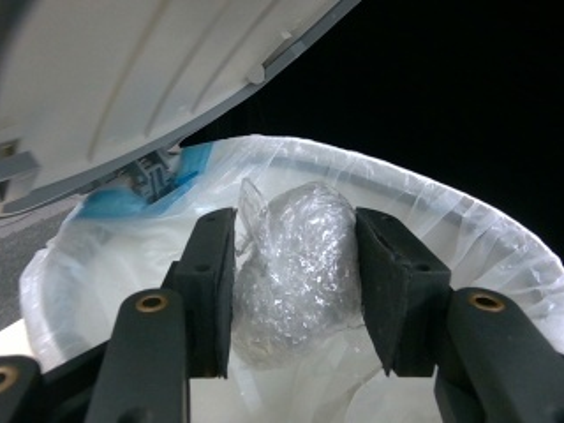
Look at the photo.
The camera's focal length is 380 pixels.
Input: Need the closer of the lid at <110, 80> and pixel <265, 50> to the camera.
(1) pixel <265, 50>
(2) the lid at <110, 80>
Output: (2) the lid at <110, 80>
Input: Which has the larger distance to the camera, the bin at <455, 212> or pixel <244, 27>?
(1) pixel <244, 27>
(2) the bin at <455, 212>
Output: (2) the bin at <455, 212>
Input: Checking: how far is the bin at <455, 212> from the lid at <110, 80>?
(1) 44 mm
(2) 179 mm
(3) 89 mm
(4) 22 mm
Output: (2) 179 mm
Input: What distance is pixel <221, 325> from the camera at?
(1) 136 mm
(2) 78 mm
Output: (2) 78 mm
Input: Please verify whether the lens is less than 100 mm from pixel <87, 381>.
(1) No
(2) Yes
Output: (2) Yes
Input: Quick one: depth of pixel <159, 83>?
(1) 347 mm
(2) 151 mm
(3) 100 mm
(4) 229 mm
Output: (2) 151 mm
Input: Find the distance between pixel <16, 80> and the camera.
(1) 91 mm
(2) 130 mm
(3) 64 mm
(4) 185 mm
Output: (1) 91 mm
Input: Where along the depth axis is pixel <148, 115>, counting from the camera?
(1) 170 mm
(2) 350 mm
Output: (1) 170 mm
